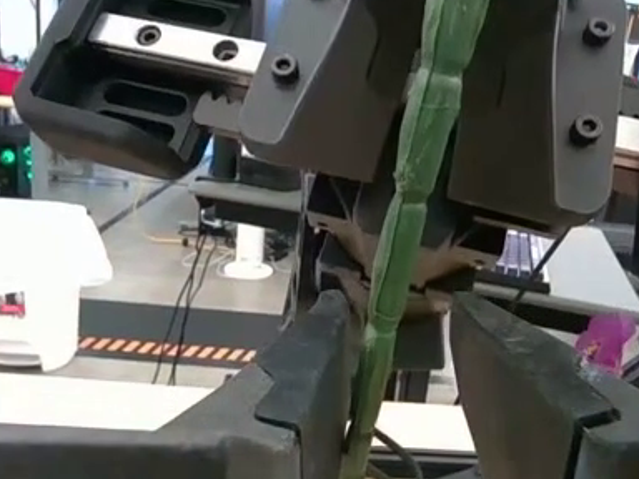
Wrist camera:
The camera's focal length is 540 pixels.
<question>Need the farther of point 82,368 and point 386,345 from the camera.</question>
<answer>point 82,368</answer>
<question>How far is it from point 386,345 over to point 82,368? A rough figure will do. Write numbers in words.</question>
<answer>two hundred twenty-six centimetres</answer>
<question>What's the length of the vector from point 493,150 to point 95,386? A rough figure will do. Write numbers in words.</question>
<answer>fifty-eight centimetres</answer>
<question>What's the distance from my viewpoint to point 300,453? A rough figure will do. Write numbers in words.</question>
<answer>six centimetres</answer>
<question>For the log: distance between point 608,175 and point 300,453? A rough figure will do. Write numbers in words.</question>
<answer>seven centimetres</answer>
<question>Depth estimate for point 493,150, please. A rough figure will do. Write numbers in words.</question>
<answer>nine centimetres</answer>
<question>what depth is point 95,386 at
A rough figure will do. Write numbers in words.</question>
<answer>fifty-eight centimetres</answer>
